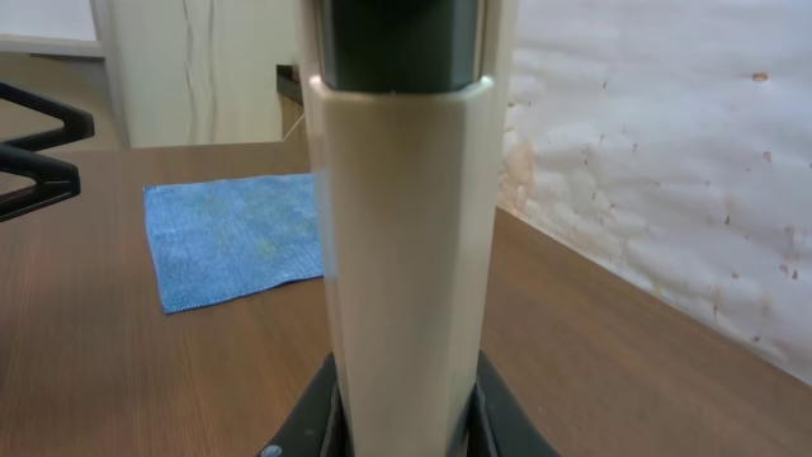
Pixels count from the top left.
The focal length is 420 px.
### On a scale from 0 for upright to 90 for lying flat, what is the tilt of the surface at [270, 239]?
90°

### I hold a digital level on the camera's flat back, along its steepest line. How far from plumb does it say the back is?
27°

